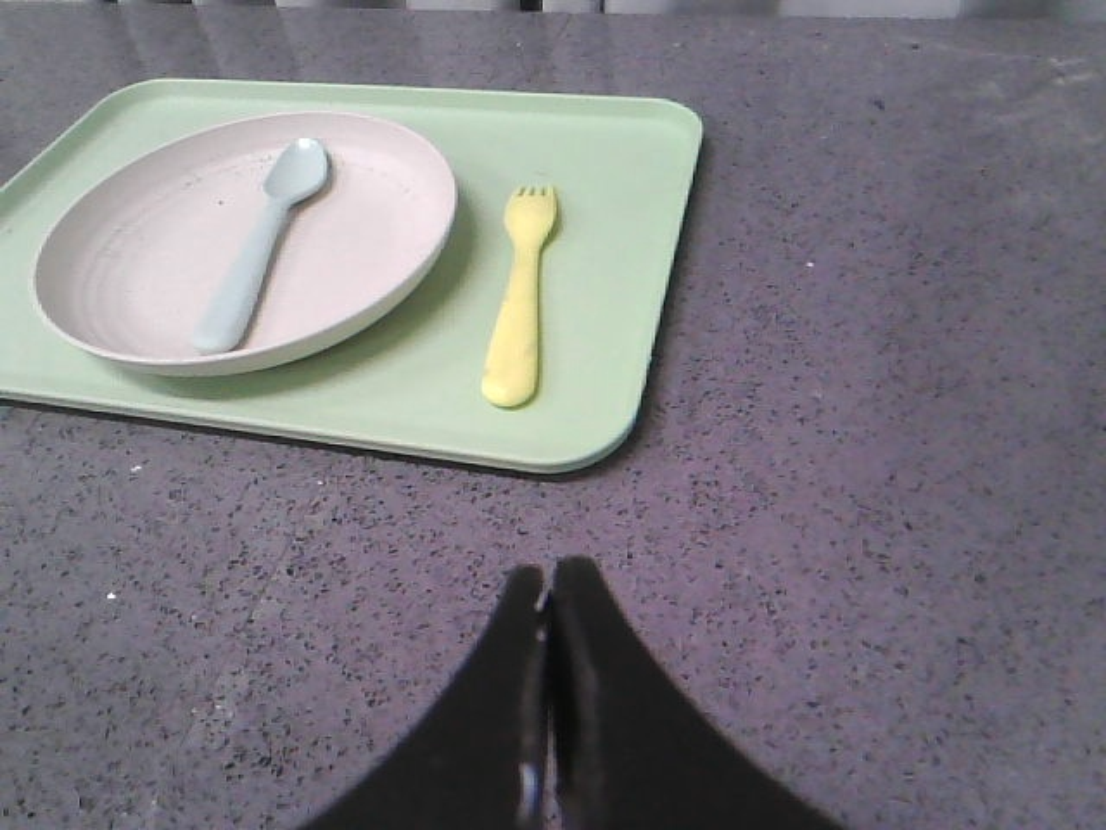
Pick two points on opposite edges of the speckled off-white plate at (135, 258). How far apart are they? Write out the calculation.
True size ≈ 19.2 cm
Edges: (43, 314), (453, 177)
Size in the image = √((453 - 43)² + (314 - 177)²) = 432 px
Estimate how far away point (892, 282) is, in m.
0.380
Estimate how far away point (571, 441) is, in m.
0.328
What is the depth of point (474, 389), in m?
0.354
